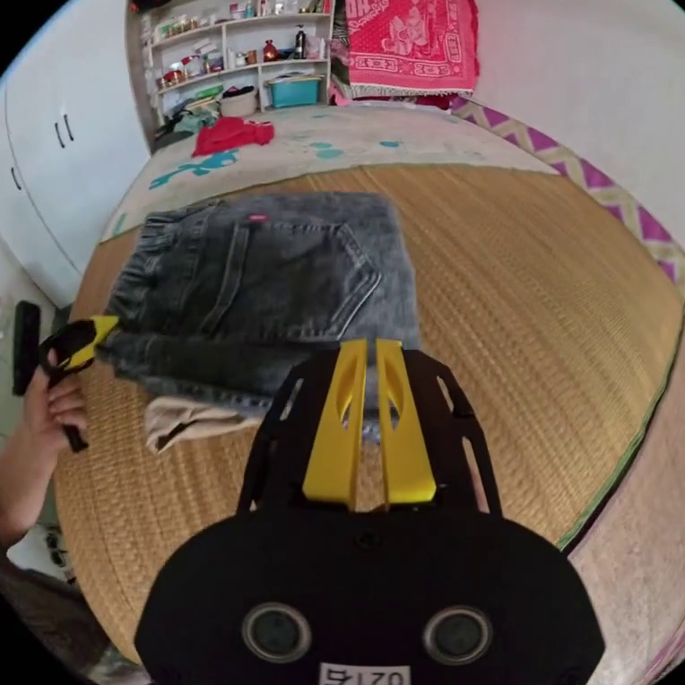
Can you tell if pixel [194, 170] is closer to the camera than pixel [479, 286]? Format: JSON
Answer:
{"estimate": false}
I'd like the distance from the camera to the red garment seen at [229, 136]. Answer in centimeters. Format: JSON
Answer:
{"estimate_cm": 118.3}
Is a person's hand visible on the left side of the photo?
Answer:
Yes, holding a gripper.
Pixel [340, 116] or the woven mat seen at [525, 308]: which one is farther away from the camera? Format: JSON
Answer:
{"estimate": "pixel [340, 116]"}
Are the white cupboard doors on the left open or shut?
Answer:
The white cupboard doors are shut.
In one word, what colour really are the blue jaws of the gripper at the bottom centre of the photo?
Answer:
Yellow
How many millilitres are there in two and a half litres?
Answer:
There are 2,500 millilitres in two and a half litres.
